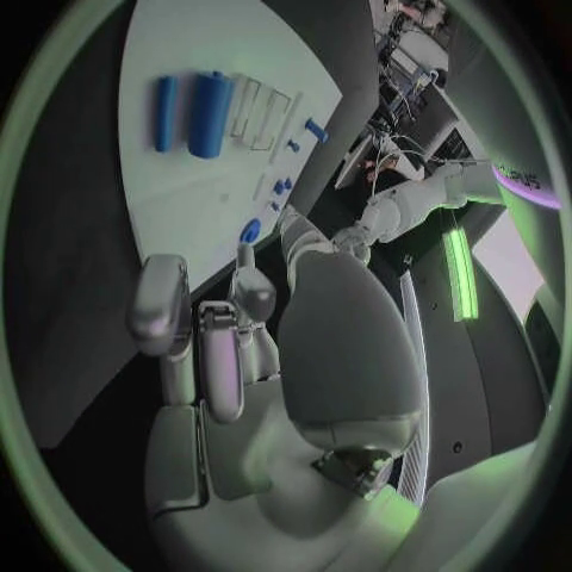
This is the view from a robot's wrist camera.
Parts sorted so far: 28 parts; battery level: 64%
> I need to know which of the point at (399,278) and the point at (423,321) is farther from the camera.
point at (399,278)
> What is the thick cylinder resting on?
The thick cylinder is resting on a pale tabletop, next to a thinner cylinder.
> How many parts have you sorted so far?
I have sorted 28 parts so far.
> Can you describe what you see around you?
I see a pale tabletop with several blue parts on it, including a thick cylinder, a thinner one and some smaller pieces, along with thin rectangular outlines. Pale grey robot parts fill the lower part of the view, and another arm reaches across on the right. There is a glowing green strip on the right and a cluttered area with cables in the background.
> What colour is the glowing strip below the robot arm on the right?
The glowing strip is green.
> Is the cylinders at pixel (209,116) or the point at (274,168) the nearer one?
cylinders at pixel (209,116)
